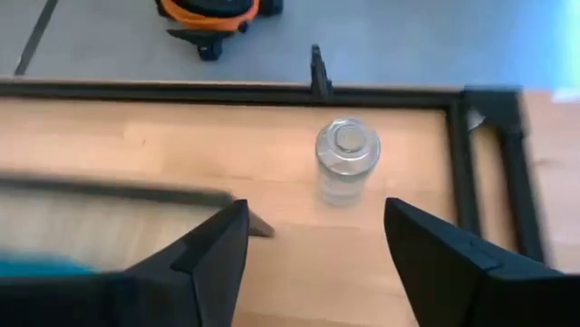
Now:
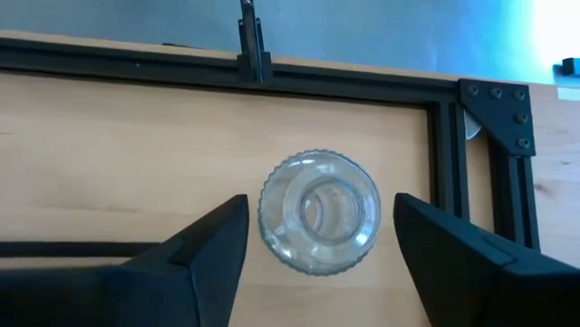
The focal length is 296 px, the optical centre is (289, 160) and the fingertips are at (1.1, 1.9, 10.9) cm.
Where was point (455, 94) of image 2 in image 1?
[462, 97]
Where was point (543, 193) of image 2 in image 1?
[545, 166]
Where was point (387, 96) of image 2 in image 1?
[413, 102]
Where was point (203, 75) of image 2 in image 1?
[289, 98]
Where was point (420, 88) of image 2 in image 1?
[436, 95]
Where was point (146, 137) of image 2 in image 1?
[254, 135]
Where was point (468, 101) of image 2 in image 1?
[472, 101]
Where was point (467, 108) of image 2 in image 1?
[471, 107]
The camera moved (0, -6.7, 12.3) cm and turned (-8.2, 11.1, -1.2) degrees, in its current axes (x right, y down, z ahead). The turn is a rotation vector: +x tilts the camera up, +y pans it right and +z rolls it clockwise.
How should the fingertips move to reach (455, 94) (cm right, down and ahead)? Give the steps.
In image 1: (462, 97)
Lens distortion: small
Corrected for the turn = (462, 97) rotated by (8.2, -11.1, 1.2) degrees = (399, 62)
Parallax in x = 399 - 455 = -56 px
Pixels from centre = 399 - 289 = 110 px
Depth = (focal length × move right - pixels from centre × move ahead) / parallax = (296 × 0 - 110 × 12.3) / (-56) = (0 - 1353) / (-56) = -1353 / (-56) = 24.2 cm
Right of the camera ≈ 13.8 cm
Down from the camera ≈ -5.4 cm
Offset = (right, down, depth) - fingertips = (13.8, -5.4, 24.2) - (1.1, 1.9, 10.9) = (12.7, -7.3, 13.3) cm
Would the fingertips close on that exact spot? no
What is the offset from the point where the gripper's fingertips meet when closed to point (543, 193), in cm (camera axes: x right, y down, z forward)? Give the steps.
In image 1: (545, 166)
Lens distortion: small
Corrected for the turn = (545, 166) rotated by (8.2, -11.1, 1.2) degrees = (460, 129)
Parallax in x = 460 - 543 = -83 px
Pixels from centre = 460 - 289 = 171 px
Depth = (focal length × move right - pixels from centre × move ahead) / parallax = (296 × 0 - 171 × 12.3) / (-83) = (0 - 2103.3) / (-83) = -2103.3 / (-83) = 25.3 cm
Right of the camera ≈ 22.0 cm
Down from the camera ≈ 2.9 cm
Offset = (right, down, depth) - fingertips = (22.0, 2.9, 25.3) - (1.1, 1.9, 10.9) = (20.9, 1.0, 14.4) cm
Would the fingertips close on that exact spot? no
